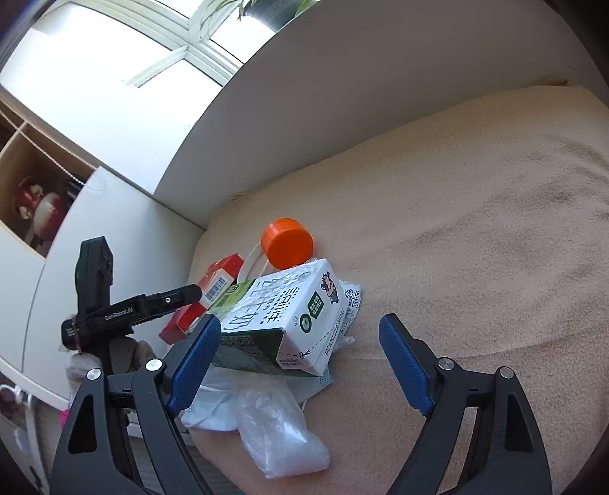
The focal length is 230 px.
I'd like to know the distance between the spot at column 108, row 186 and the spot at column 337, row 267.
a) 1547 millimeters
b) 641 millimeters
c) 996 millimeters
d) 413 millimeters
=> b)
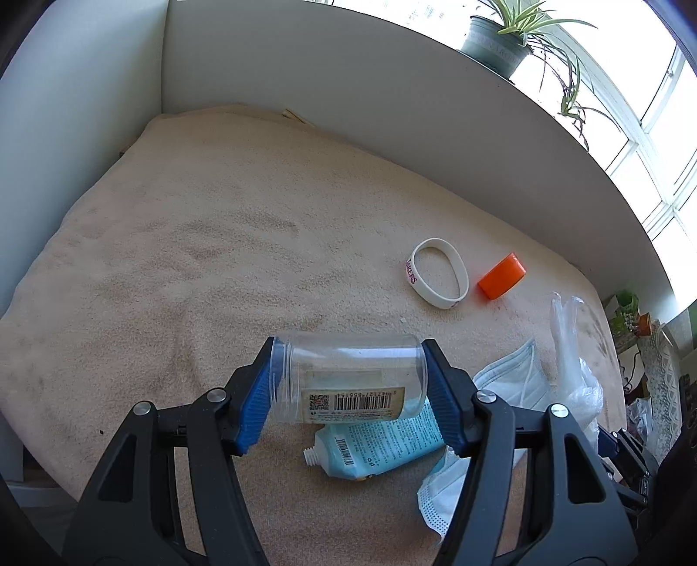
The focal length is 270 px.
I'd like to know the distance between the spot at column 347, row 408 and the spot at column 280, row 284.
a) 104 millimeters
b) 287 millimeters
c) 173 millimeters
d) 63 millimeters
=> a)
